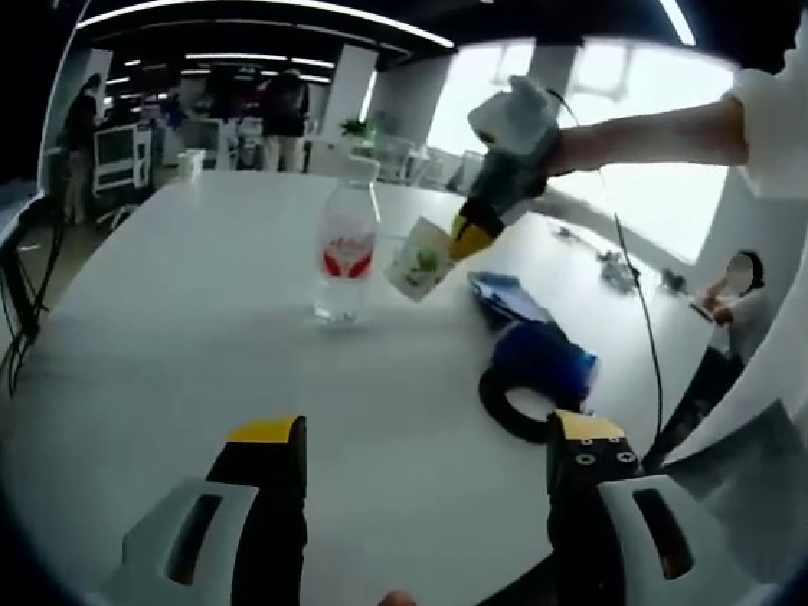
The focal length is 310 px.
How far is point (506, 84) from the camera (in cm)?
299.3
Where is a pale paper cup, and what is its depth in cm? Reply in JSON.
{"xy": [421, 265], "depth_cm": 33.3}
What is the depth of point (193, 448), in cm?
15.2
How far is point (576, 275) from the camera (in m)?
0.755
